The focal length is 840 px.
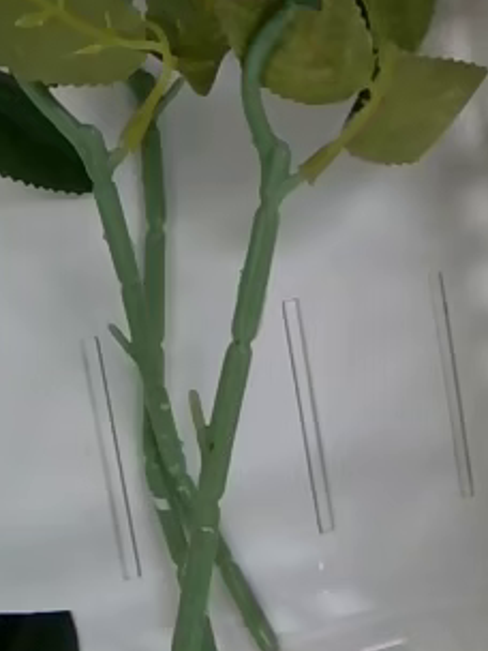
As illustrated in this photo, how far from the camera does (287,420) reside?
0.840 ft

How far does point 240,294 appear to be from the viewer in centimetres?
24.8

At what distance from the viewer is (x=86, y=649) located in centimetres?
26.1

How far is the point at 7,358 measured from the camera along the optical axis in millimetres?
244

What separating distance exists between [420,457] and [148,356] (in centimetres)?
8.8

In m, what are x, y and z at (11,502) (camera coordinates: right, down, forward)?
(-0.065, 0.049, 0.251)

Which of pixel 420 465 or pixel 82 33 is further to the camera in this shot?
pixel 420 465

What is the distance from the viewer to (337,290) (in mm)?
251

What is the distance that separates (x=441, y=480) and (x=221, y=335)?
8.2cm

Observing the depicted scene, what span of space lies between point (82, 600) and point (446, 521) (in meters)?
0.110

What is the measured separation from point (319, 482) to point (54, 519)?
7.8 cm

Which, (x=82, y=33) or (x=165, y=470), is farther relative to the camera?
(x=165, y=470)

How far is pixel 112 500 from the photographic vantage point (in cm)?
25.4

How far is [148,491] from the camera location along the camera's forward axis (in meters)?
0.255

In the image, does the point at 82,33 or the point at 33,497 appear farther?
the point at 33,497

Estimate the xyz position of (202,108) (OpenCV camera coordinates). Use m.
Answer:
(-0.012, -0.062, 0.237)

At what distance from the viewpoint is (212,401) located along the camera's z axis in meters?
0.252

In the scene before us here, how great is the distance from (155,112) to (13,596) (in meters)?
0.144

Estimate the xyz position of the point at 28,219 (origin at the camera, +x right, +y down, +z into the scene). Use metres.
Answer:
(-0.060, -0.030, 0.238)

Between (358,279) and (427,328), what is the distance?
0.026 metres

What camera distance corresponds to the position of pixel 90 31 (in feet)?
0.571
